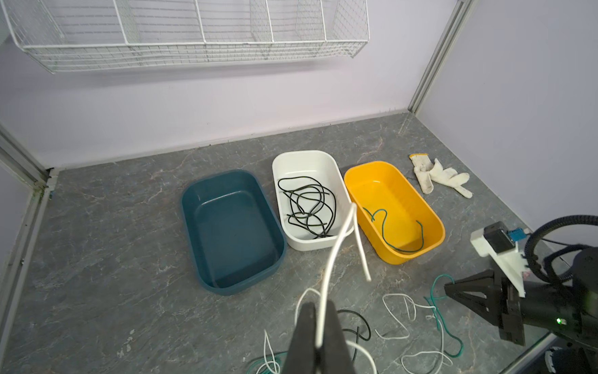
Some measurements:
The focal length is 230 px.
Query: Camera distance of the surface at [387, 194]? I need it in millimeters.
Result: About 617 mm from the camera.
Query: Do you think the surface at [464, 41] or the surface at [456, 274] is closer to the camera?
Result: The surface at [456, 274], it seems.
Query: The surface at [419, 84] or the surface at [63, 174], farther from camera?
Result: Farther: the surface at [419, 84]
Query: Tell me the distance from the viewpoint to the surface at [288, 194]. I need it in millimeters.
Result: Approximately 589 mm.
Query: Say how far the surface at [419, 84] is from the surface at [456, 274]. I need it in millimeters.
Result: I get 680 mm.
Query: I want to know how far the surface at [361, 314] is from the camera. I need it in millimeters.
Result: The camera is 438 mm from the surface at [361, 314].
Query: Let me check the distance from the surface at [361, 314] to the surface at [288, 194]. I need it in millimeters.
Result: approx 298 mm
